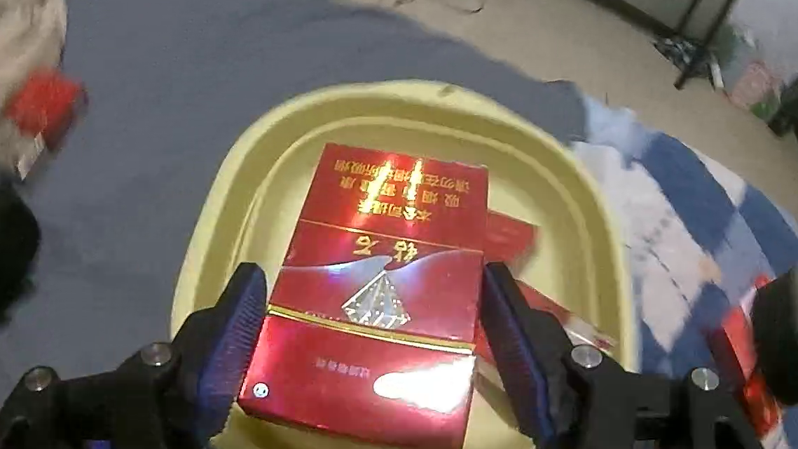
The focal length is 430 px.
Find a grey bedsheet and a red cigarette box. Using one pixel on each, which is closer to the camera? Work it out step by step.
Grey bedsheet: at (184, 49), depth ≈ 32.7 cm
Red cigarette box: at (367, 337), depth ≈ 9.9 cm
Compare the depths: 9.9 < 32.7
Closer to the camera: red cigarette box
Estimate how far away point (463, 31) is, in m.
1.30
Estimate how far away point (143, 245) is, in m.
0.23
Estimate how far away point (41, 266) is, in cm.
20.9
